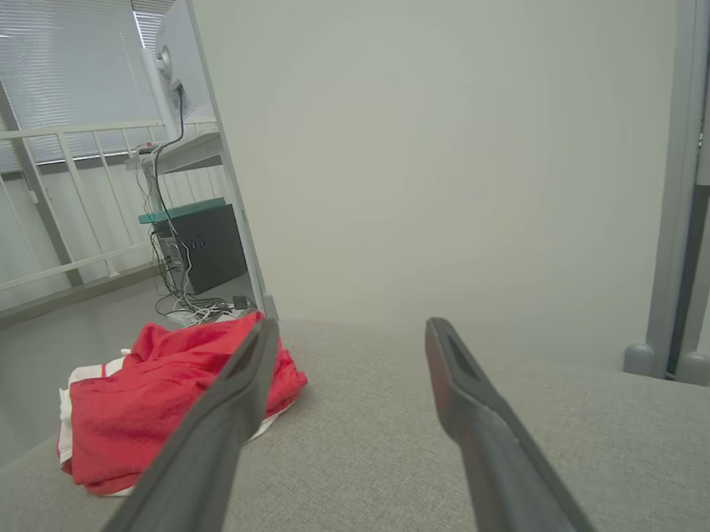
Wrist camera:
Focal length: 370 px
Relative to the camera, is point x=620, y=204 farther off than point x=427, y=411? Format: JSON
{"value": true}

distance from camera to point x=303, y=63? Use m. Round it. Format: JSON
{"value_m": 0.80}

How far does point x=160, y=293 lie from the point of view of this shot? Use m. Round it. Format: JSON
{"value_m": 2.48}

What's the range from the camera to point x=92, y=229? Use m. Round it. Format: JSON
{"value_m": 2.45}

camera to point x=295, y=476 distance pls
Use m. Round it. Format: JSON
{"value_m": 0.26}

